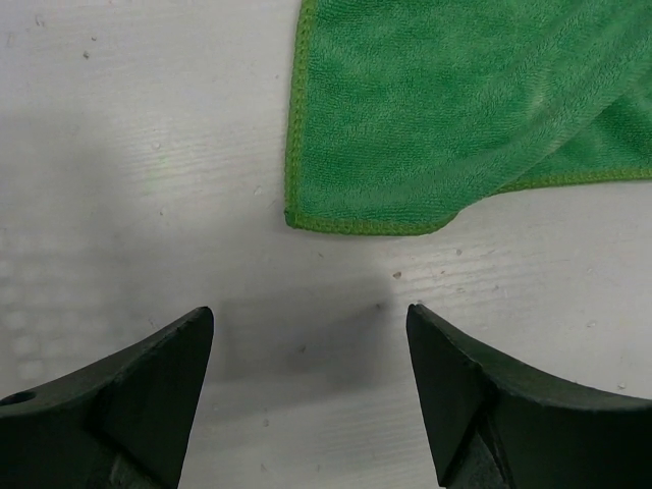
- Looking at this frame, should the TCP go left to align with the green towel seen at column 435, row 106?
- No
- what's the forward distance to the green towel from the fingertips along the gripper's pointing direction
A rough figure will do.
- Approximately 65 mm
